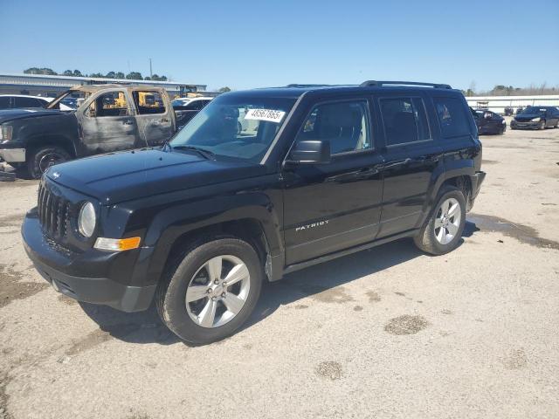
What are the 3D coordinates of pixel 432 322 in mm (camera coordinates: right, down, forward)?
(1306, 964, 3758)

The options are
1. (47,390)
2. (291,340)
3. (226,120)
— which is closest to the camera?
(47,390)

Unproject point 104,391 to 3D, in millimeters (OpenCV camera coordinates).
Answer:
(-1121, 1166, 2824)

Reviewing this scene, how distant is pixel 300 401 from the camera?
2760 mm

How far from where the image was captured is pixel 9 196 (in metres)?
8.10

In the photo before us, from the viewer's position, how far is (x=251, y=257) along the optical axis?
3.45m

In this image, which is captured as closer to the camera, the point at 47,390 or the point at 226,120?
the point at 47,390

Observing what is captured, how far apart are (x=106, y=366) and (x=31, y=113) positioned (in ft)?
25.0

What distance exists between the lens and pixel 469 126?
18.0 ft

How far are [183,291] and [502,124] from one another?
87.8ft

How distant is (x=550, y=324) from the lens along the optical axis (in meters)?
3.72

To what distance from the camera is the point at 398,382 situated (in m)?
2.95

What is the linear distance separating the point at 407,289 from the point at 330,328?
1176 millimetres

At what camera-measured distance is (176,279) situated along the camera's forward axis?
307 cm

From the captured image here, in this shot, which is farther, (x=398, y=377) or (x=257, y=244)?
(x=257, y=244)

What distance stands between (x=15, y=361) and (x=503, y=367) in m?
3.44

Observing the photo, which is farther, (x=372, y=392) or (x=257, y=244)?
(x=257, y=244)

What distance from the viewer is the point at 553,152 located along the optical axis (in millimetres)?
16781

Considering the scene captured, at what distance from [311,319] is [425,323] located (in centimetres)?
97

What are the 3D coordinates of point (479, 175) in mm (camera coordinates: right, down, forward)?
(2590, -434, 5699)

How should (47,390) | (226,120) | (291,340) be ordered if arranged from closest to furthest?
(47,390)
(291,340)
(226,120)

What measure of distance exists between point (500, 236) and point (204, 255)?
4.77 m

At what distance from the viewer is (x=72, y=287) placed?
296 centimetres
